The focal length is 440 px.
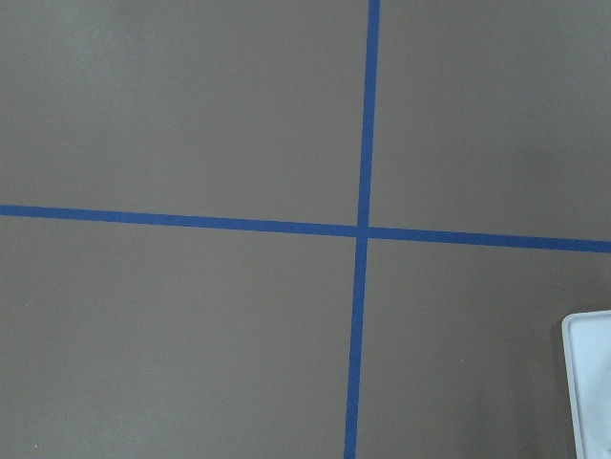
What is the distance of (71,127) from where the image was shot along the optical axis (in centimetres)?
39.3

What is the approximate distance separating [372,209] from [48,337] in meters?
0.304

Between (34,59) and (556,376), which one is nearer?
(556,376)

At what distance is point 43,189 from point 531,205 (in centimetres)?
41.9

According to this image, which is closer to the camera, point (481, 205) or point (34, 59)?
point (481, 205)

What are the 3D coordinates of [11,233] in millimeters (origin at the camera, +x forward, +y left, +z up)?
(393, 261, -2)

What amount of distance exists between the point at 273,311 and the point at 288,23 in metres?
0.247

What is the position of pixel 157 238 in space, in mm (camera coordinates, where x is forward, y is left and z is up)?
(385, 129, -6)

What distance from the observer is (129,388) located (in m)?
0.384

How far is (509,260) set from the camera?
36.6 centimetres

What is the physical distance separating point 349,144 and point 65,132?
25.1 cm

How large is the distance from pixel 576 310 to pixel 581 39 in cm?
22.3

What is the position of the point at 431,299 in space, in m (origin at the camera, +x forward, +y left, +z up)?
(0.370, -0.104, -0.056)

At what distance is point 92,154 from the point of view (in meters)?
0.391

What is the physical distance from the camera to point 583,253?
1.188ft

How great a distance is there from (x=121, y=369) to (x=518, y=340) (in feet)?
1.104

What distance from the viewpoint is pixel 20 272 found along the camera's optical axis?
392mm

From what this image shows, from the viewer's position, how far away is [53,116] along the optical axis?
1.293 ft

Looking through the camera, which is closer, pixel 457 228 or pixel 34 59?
pixel 457 228

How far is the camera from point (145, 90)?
38.9cm

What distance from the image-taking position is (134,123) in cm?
38.9
